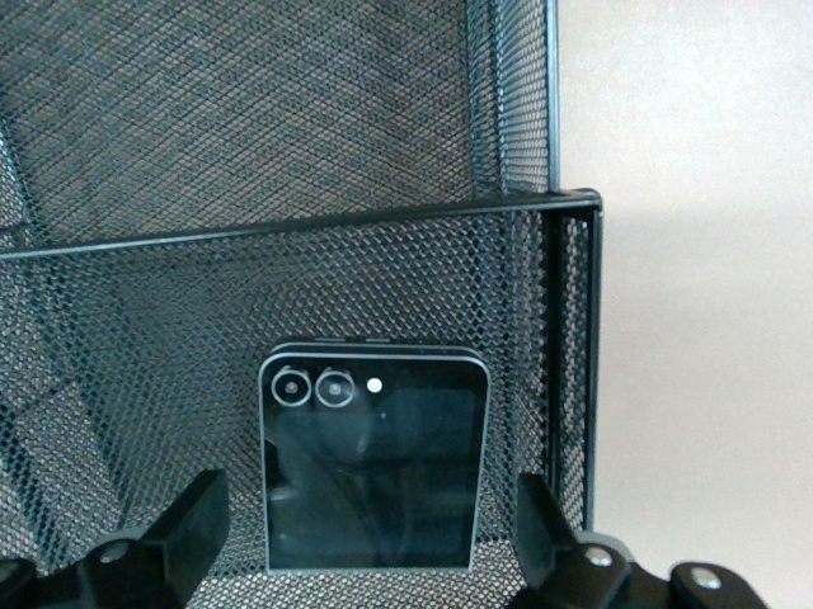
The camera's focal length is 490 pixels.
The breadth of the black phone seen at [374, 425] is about 0.071 m.
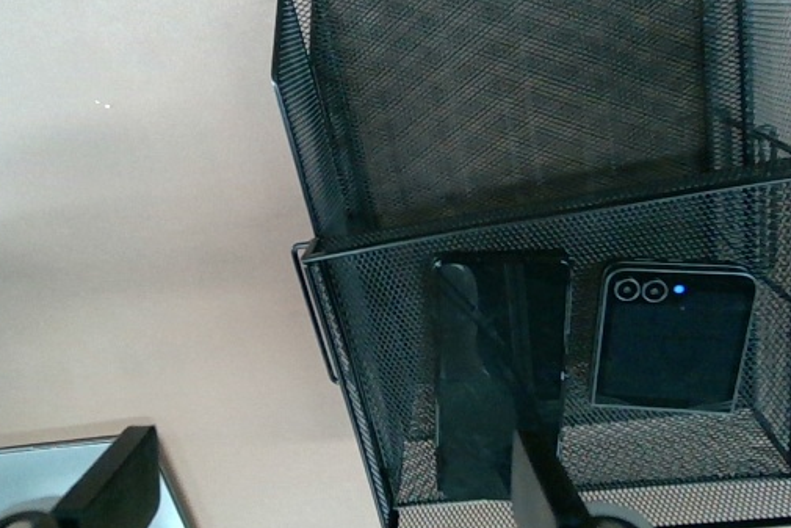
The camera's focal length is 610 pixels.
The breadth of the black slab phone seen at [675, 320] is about 0.072 m.
